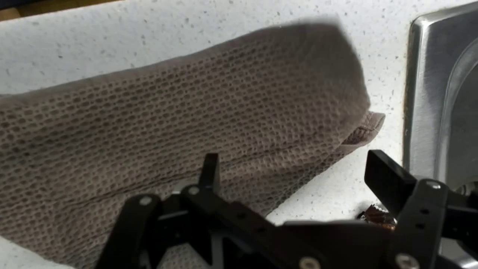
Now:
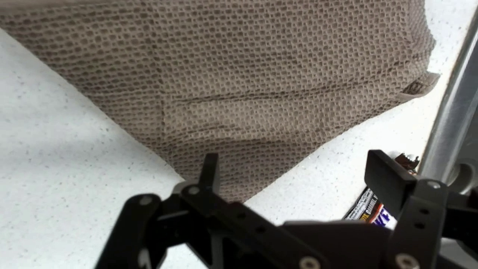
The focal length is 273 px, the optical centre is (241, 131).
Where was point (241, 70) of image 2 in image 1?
[144, 154]
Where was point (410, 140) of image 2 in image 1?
hidden
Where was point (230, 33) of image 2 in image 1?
[120, 119]
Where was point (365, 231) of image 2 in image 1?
on the gripper
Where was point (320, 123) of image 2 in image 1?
[251, 197]
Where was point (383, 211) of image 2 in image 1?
out of view
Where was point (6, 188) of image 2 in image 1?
out of view
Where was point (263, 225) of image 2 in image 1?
on the gripper
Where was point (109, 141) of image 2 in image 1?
[19, 254]
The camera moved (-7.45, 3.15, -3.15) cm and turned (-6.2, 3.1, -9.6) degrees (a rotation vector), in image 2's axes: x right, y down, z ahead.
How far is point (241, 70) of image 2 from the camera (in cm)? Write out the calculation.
Same point in image 1: (144, 154)
Lens distortion: small
Corrected for the turn = (144, 154) rotated by (6.2, -3.1, 9.6) degrees = (127, 107)
Shift in x = 127 - 241 = -114 px
Pixels from centre = 127 - 241 = -114 px
Depth = (focal length * move right - pixels from centre * move ahead) / shift = (273 * (-7.45) - (-114) * (-3.15)) / (-114) = (-2033.85 - 359.1) / (-114) = -2392.95 / (-114) = 21.0 cm
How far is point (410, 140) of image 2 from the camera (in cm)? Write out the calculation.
Same point in image 1: hidden, so can't triangulate
Depth by eye ≈ 28.5 cm
